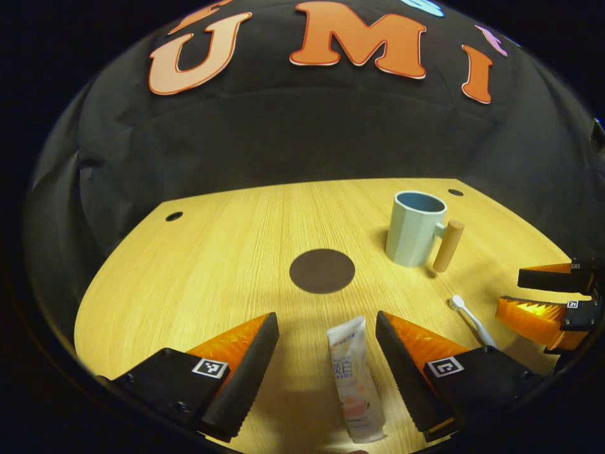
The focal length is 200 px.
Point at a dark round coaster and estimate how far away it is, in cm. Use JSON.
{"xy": [323, 268], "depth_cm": 26.9}
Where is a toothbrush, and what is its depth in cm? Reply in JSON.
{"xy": [458, 304], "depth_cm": 19.3}
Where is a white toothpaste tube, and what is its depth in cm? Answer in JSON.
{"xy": [351, 339], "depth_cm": 16.7}
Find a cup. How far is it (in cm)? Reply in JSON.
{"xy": [410, 222], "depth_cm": 23.8}
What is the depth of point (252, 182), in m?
0.544
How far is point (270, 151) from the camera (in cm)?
49.5
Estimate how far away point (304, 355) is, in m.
0.161
